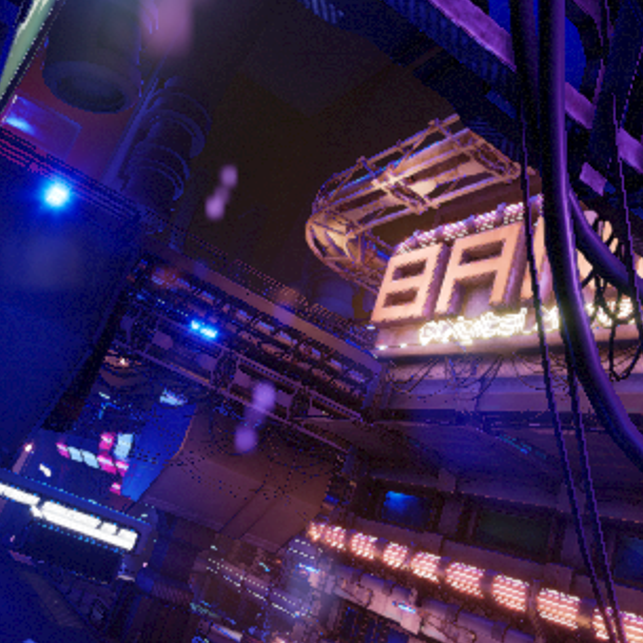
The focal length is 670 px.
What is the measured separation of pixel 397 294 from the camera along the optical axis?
98.1 ft

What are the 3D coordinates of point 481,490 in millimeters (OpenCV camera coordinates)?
(5154, 5563, 23738)

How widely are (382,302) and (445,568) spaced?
1183cm

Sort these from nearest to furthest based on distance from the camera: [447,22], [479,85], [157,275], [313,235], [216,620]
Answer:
[447,22]
[479,85]
[157,275]
[313,235]
[216,620]

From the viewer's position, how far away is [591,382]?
337 centimetres

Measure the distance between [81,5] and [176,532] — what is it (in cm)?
3181

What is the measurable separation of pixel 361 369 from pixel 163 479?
13077mm

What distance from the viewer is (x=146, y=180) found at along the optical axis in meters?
66.8

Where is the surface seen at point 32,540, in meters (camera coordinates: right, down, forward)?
(-7.11, 5.33, 15.96)

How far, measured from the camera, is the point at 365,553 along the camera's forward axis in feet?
84.0

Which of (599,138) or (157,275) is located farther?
(157,275)

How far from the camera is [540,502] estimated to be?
2177cm

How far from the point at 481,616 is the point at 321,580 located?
779cm

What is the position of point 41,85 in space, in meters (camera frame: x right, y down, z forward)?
(-33.17, -27.87, 74.55)

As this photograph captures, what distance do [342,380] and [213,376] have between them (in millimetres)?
7902

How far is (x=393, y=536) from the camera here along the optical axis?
2604 cm

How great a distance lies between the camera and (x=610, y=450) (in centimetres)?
1717

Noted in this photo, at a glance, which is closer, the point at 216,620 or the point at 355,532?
the point at 355,532

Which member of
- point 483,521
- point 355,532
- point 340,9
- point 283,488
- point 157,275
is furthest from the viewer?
point 283,488

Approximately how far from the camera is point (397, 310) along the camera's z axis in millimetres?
29111

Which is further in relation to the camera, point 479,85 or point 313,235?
point 313,235

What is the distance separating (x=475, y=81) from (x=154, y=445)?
34115mm

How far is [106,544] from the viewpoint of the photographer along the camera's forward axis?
17.0 meters
